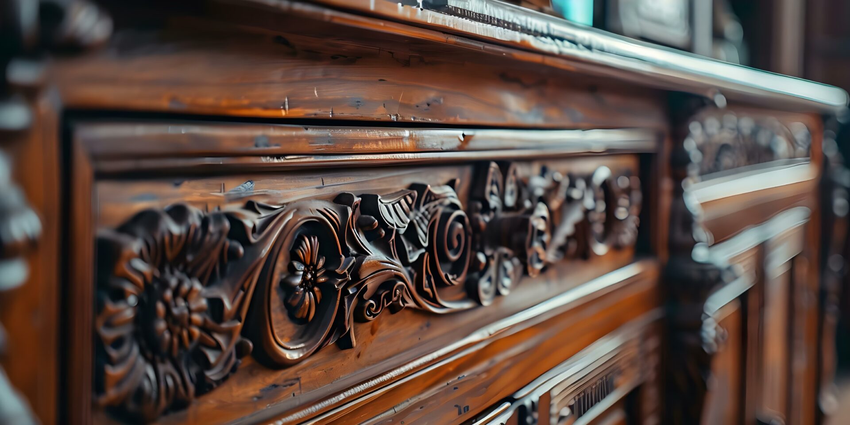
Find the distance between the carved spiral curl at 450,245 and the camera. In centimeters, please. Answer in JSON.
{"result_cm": 75.2}
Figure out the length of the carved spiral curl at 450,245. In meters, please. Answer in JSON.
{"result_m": 0.070}
